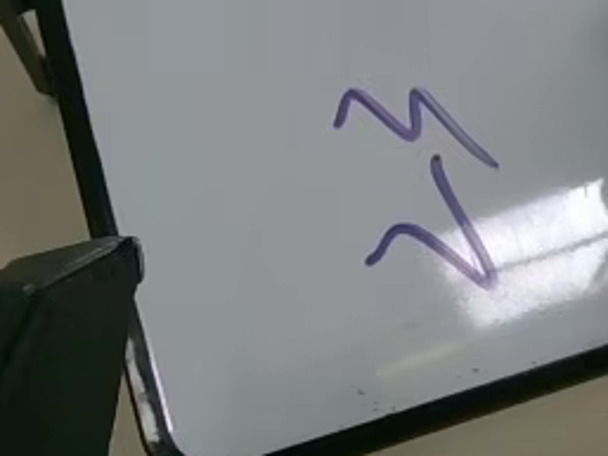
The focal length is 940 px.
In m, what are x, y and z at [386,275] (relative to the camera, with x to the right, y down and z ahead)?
(0.016, 0.009, 0.181)

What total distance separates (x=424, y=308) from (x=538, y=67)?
0.059m

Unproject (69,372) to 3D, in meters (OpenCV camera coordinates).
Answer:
(-0.020, 0.013, 0.084)

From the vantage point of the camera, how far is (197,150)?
0.602 ft

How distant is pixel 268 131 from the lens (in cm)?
18.6

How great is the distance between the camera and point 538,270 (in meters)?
0.184

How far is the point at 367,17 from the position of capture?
19.5cm

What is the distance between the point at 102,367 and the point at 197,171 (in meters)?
0.091

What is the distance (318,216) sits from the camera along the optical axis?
182mm

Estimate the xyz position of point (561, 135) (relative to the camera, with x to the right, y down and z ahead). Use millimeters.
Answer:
(54, -19, 192)

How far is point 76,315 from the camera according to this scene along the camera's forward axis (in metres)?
0.086

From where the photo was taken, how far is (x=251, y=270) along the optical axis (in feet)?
0.584

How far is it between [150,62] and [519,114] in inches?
3.00

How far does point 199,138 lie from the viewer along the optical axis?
0.603 ft

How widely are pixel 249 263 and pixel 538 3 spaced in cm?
8.6

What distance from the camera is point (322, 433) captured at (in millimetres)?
172

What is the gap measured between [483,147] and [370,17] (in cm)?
3.6

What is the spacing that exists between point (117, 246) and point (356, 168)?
91mm
